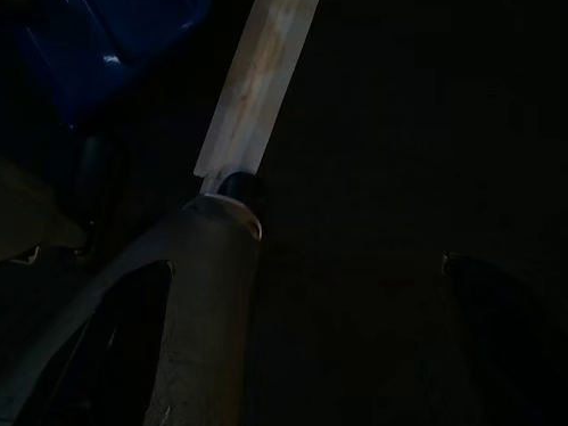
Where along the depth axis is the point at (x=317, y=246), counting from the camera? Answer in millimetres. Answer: Close to 604mm.
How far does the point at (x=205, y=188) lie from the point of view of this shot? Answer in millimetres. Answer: Estimated at 592mm.
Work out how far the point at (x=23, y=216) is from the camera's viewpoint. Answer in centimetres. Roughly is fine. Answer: 36cm from the camera.
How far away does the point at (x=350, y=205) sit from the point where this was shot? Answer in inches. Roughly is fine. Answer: The depth is 24in.
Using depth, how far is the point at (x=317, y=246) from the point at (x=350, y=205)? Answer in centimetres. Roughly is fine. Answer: Close to 7cm.
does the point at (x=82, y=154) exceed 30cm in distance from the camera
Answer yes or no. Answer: Yes.
